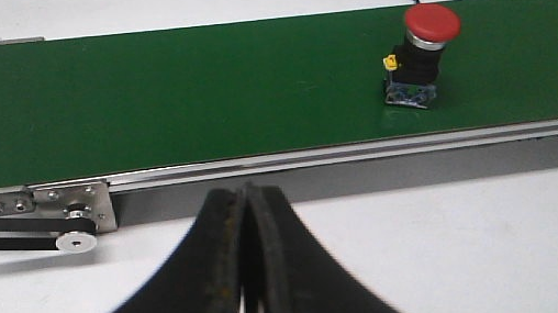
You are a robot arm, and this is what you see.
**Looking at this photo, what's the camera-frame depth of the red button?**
Looking through the camera, the red button is about 372 mm away.

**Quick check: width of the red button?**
The breadth of the red button is about 37 mm.

